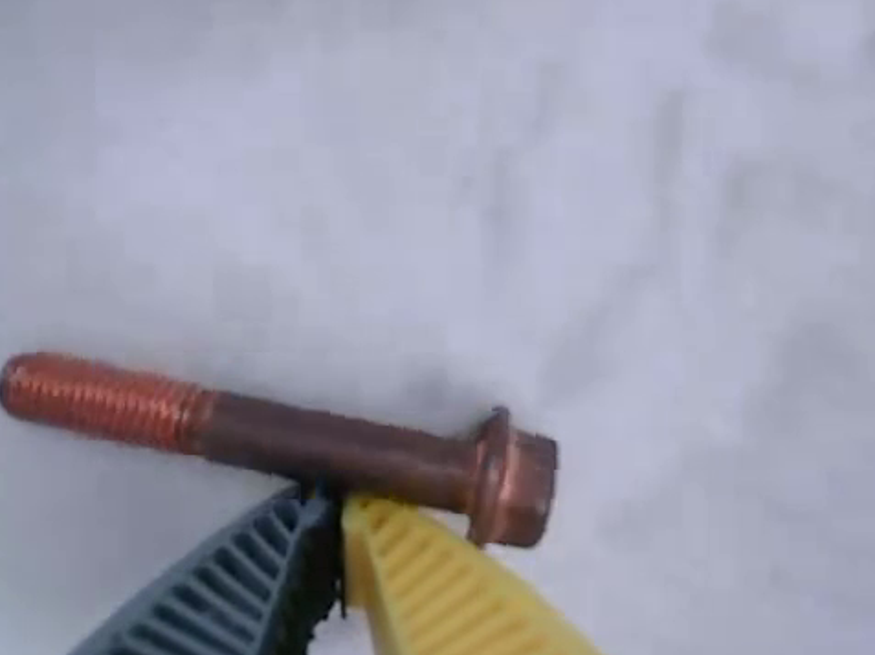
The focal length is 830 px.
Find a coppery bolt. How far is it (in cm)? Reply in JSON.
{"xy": [281, 435], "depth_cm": 11.5}
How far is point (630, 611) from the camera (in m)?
0.125
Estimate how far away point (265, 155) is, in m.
0.107
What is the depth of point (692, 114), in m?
0.102
